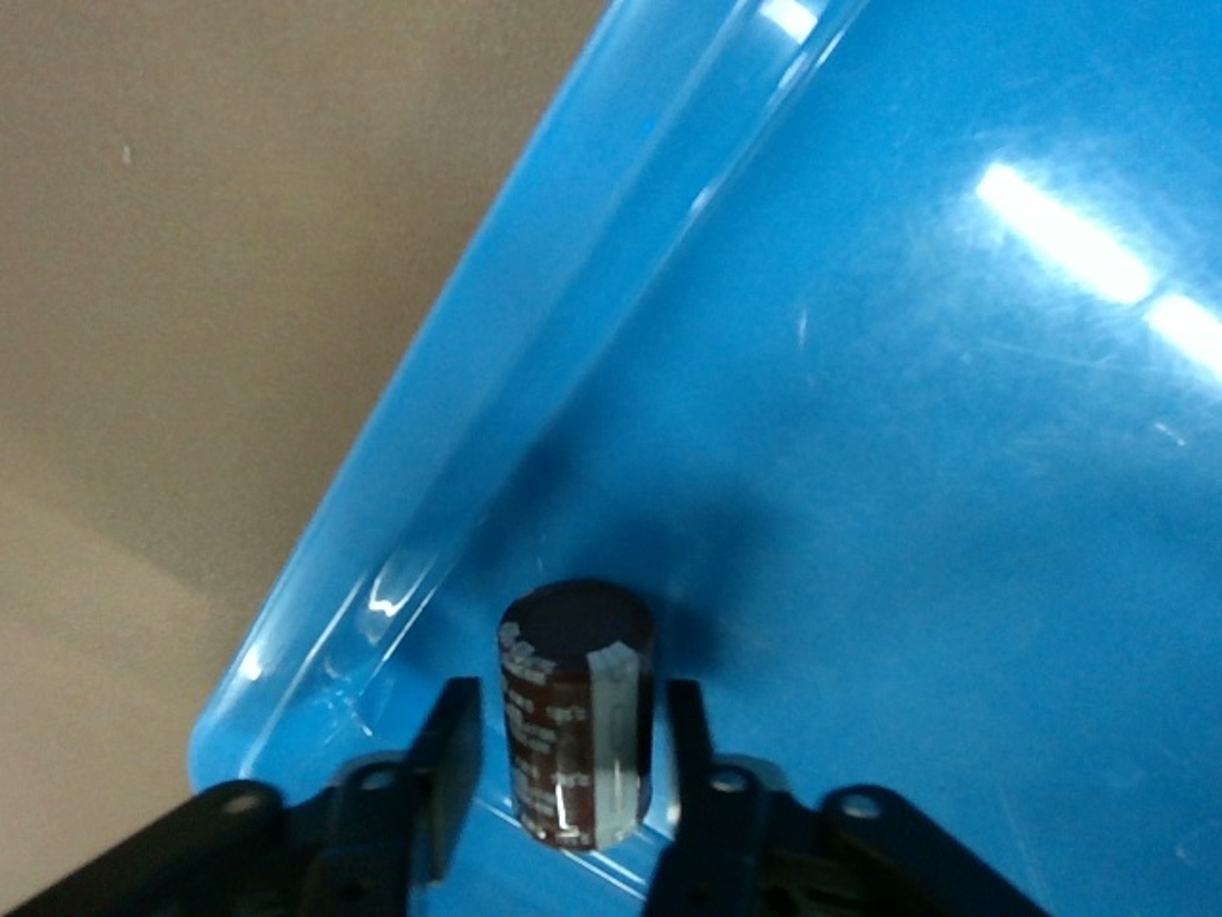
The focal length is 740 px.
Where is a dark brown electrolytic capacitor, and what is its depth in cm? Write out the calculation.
Position in the image: (575, 715)
Edge pixels: (577, 581), (577, 851)
Apparent size = 851 - 581 = 270 px
Physical size ~ 4.9 cm
Depth = focal length * physical size / apparent size = 740 * 4.9 / 270 = 13.4 cm
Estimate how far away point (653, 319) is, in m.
0.126
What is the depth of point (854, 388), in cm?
12.6
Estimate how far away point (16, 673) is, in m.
0.192
